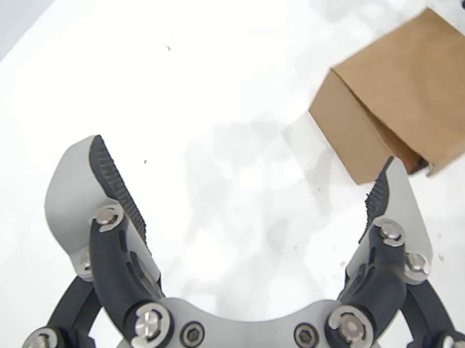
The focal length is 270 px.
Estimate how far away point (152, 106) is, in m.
0.244
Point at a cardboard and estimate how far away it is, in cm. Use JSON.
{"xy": [422, 94], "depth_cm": 15.0}
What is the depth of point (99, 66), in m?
0.253
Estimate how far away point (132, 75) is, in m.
0.250
